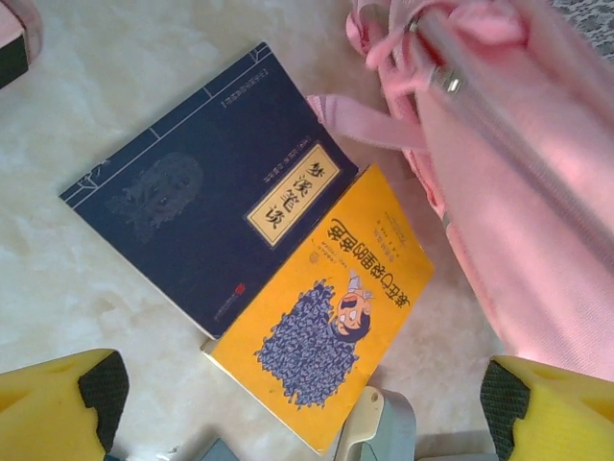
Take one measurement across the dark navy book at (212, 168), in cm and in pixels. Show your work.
True size ~ 13.1 cm
Edges: (161, 119), (295, 247)
Size in pixels = sqrt((295 - 161)**2 + (247 - 119)**2) = 185 px
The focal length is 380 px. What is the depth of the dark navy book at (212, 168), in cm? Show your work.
Depth = focal length * true size / size in pixels = 380 * 13.1 / 185 = 26.9 cm
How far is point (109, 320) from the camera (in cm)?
23.1
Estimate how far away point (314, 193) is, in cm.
30.6
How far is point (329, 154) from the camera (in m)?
0.318
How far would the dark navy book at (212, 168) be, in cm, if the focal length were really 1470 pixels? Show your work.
Depth = focal length * true size / size in pixels = 1470 * 13.1 / 185 = 104.1 cm
